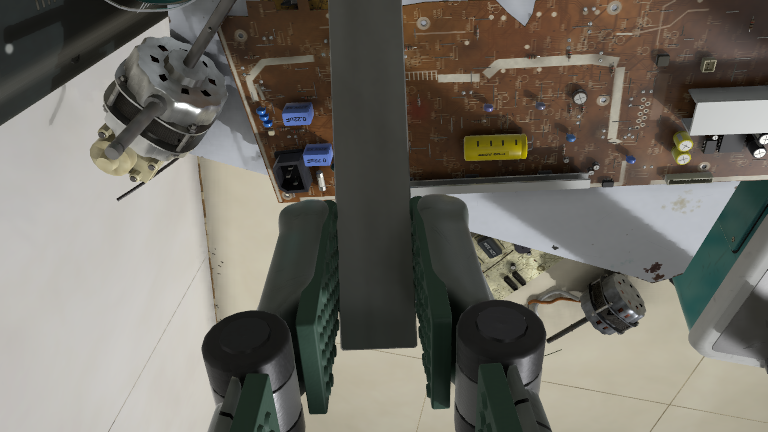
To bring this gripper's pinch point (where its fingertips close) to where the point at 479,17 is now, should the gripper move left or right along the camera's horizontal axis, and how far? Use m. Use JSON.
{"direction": "right", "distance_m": 0.061}

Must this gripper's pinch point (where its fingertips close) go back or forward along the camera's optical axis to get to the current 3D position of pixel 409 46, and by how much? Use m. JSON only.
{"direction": "forward", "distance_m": 0.254}

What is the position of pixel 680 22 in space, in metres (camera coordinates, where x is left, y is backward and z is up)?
(-0.180, -0.365, 0.118)

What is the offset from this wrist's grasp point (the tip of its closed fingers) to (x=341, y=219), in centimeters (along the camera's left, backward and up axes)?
(0.8, -0.6, 1.3)

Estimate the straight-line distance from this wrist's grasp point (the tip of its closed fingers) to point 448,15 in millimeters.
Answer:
280

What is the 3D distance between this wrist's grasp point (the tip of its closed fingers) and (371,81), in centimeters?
4.7

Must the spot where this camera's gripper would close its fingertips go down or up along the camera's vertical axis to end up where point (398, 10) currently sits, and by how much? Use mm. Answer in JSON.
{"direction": "up", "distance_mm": 63}

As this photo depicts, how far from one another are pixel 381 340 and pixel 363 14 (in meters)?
0.078

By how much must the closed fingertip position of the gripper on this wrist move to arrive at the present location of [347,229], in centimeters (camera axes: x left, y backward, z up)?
(0.7, -0.6, 1.0)

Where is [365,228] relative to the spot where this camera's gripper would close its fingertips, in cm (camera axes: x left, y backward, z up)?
(0.3, -0.6, 1.1)

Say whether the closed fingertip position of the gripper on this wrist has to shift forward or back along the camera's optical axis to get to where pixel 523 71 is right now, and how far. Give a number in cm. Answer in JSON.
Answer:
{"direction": "forward", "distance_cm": 25.8}

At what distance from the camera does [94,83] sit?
54.6cm

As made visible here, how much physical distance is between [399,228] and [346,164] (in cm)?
2.0

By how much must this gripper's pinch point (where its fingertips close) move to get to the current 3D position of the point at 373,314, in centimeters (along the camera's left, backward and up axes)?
(0.1, -0.5, -1.0)

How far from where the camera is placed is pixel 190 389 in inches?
38.19

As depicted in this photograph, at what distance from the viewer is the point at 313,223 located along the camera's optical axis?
0.131m

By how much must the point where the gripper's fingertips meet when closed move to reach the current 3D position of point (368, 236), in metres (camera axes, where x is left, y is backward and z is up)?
(0.002, -0.006, 0.009)

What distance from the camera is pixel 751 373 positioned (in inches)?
36.72

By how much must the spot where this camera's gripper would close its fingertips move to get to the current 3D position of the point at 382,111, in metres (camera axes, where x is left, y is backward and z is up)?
(-0.002, -0.008, 0.039)

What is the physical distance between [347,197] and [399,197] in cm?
1.2
